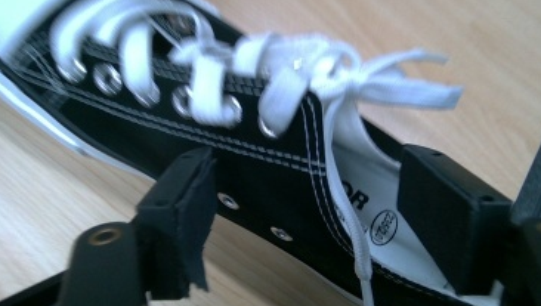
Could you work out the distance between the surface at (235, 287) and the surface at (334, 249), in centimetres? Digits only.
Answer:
6
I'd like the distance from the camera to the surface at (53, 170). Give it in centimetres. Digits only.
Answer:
15
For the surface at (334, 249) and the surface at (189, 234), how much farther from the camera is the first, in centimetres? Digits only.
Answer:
4
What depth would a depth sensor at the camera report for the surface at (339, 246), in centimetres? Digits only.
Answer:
11
